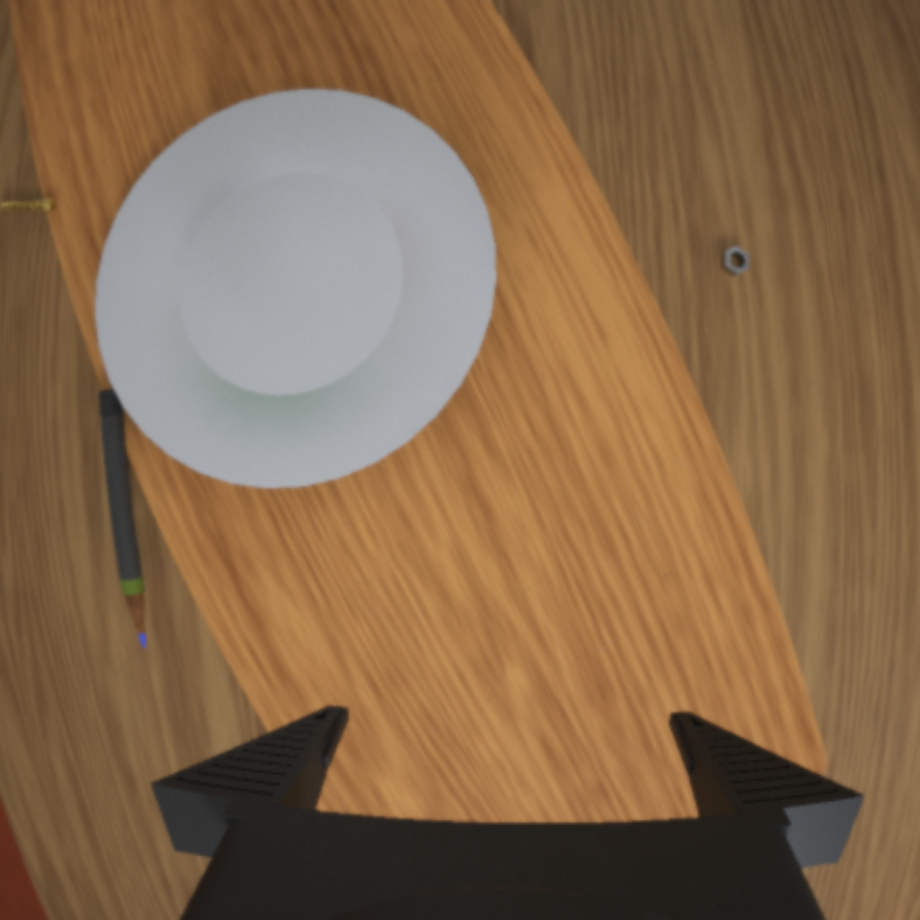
Counting only the direction the gripper points, the bolt at column 32, row 204 is ahead of the jaw tips by 12 centimetres.
Counting only the direction the gripper points, the plate at column 295, row 287 is ahead of the jaw tips by 13 centimetres.
Counting only the direction the gripper points, the marker at column 121, row 505 is ahead of the jaw tips by 10 centimetres.
Counting only the direction the gripper points, the nut at column 740, row 258 is ahead of the jaw tips by 16 centimetres.
Counting only the direction the gripper points, the point at column 298, row 524 is ahead of the jaw tips by 12 centimetres.
Counting only the direction the gripper points, the point at column 916, row 594 is ahead of the jaw tips by 15 centimetres.
For the TCP to aim directly at the point at column 298, row 524, the required in-plane correction is 10 centimetres to the left and 2 centimetres up.
